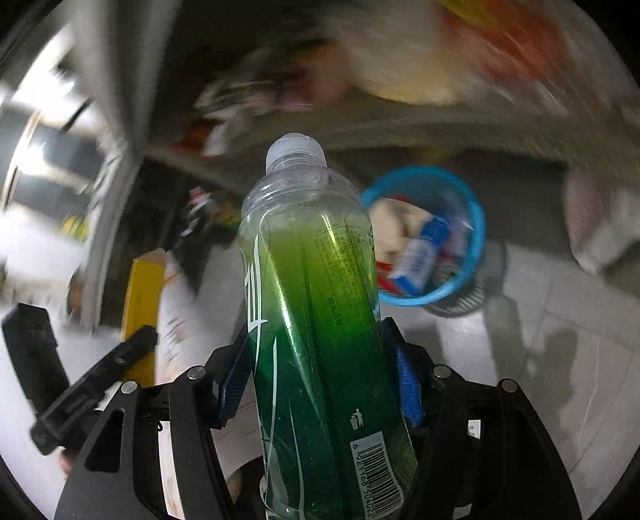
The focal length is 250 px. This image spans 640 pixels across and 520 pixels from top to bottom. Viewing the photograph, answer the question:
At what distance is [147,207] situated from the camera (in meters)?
1.197

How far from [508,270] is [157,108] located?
126.0 centimetres

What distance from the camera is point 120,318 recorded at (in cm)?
115.7

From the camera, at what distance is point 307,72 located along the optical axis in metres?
0.299

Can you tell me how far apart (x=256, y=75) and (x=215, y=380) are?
57.7cm

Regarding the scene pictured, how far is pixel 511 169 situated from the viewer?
423mm

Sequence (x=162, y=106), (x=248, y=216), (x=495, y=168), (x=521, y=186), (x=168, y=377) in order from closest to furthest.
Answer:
(x=248, y=216), (x=168, y=377), (x=521, y=186), (x=495, y=168), (x=162, y=106)

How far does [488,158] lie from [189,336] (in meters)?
0.753

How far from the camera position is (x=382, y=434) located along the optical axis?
70mm

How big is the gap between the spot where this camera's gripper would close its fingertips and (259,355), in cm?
4.8

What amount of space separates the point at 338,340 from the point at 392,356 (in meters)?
0.028

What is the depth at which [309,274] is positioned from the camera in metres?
0.091

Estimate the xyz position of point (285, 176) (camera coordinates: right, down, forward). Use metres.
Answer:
(-0.016, -0.044, 0.117)

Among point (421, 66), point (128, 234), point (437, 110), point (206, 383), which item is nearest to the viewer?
point (206, 383)

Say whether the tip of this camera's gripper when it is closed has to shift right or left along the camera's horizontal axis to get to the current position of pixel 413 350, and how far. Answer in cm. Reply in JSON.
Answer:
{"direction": "right", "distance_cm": 3.8}

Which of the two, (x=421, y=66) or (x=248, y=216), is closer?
(x=248, y=216)

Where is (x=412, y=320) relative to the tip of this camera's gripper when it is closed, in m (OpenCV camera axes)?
(0.228, 0.098, 0.421)

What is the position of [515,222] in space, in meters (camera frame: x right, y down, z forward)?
(0.442, -0.094, 0.408)

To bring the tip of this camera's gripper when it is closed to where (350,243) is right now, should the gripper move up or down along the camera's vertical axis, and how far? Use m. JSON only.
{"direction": "up", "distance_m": 0.045}

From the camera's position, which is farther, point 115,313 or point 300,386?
point 115,313

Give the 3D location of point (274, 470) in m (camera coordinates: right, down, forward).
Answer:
(-0.015, 0.076, 0.066)

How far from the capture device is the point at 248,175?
1.061 metres

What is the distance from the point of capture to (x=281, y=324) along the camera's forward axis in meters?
0.086

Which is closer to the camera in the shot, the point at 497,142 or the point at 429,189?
the point at 497,142

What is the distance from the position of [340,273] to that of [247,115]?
0.711m

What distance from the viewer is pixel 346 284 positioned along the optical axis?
0.302ft

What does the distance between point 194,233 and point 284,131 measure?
0.931 meters
